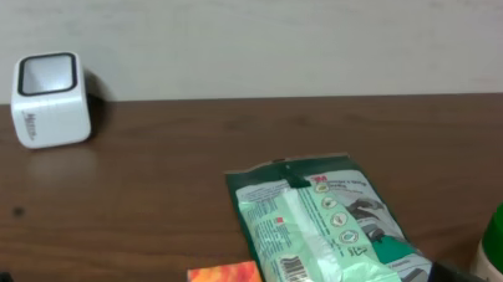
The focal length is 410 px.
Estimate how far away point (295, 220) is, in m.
0.310
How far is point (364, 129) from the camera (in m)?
0.515
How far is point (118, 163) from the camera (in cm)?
46.7
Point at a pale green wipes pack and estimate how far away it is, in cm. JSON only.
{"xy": [321, 267], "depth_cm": 26.0}
